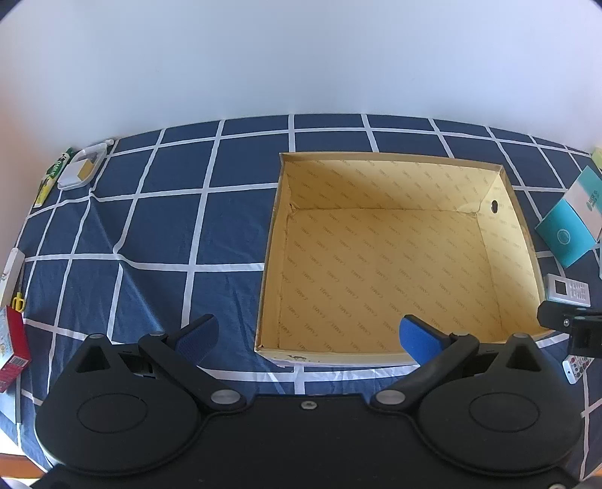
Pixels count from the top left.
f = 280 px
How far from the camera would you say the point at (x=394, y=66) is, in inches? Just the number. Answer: 17.9
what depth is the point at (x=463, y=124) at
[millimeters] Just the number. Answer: 545
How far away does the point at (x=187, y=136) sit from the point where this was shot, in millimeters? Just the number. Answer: 558
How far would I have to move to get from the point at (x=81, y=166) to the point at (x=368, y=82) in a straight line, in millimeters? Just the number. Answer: 692
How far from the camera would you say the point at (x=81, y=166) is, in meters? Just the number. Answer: 0.494
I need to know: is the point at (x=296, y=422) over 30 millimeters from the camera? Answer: yes
